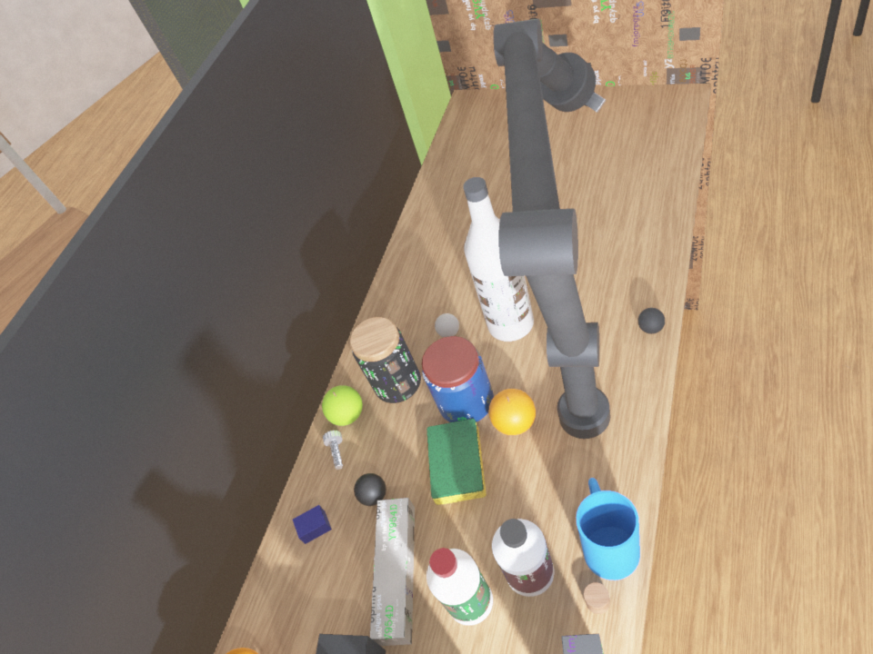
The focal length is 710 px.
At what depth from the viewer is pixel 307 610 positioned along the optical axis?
3.115 feet

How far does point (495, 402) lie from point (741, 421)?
0.987 m

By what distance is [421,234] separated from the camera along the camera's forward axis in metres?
1.324

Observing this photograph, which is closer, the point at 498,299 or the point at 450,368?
the point at 450,368

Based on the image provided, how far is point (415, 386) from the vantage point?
3.614ft

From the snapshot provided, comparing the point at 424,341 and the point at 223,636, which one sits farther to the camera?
the point at 424,341

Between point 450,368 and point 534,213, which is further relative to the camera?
point 450,368

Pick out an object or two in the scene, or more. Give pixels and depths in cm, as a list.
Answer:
- sponge [456,461]: 99.7 cm
- ball [446,325]: 113.6 cm

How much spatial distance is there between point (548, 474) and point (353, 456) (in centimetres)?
29.6

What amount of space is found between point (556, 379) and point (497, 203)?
1.330ft

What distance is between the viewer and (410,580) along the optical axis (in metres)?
0.926

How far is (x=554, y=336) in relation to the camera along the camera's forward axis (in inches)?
31.28

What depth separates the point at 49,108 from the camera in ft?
10.870

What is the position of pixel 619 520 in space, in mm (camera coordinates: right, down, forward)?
(229, 242, 888)

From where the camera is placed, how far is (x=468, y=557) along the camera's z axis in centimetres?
82.8

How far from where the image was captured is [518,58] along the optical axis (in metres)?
0.883

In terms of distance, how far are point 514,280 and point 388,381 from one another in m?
0.239

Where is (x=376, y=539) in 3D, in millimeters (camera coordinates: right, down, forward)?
(-80, 284, 948)
